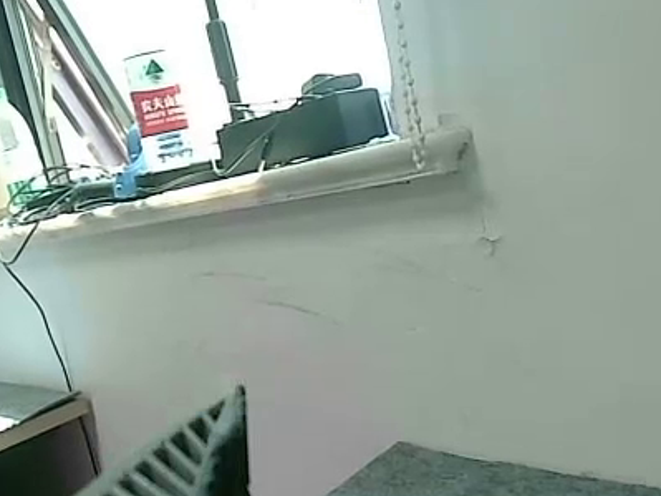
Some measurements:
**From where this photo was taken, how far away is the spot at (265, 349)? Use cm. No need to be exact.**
approximately 79 cm

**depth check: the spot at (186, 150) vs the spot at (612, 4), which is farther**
the spot at (186, 150)

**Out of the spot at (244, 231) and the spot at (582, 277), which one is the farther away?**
the spot at (244, 231)

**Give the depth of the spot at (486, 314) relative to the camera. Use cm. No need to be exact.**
approximately 60 cm

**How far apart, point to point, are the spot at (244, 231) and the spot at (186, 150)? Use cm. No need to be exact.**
approximately 16 cm

